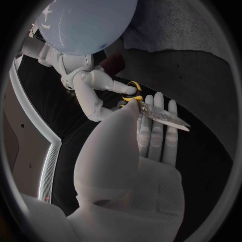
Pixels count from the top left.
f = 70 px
Estimate, in the real 3D scene, the distance from the surface at column 165, row 51 to the surface at column 64, row 163. Answer in millimeters. Answer: 1274
Estimate, in the real 3D scene, the distance from the surface at column 136, row 68 to the surface at column 171, row 54. Answer in millimeters. Answer: 164
Estimate, in the real 3D scene, the distance from the surface at column 66, row 92 to the surface at column 151, row 80. Answer in millimeters. Answer: 1273
How far away from the viewer does the surface at column 136, row 68 sit? Answer in millimeters. Answer: 241
Distance from camera to the surface at column 64, row 163: does it exceed 460 millimetres? Answer yes or no. Answer: Yes.
How far does the camera sit from the surface at column 165, row 51? Answer in millimeters. Answer: 102
How far is the surface at column 151, row 80 from where the picture was taken? Answer in millimeters. Answer: 199
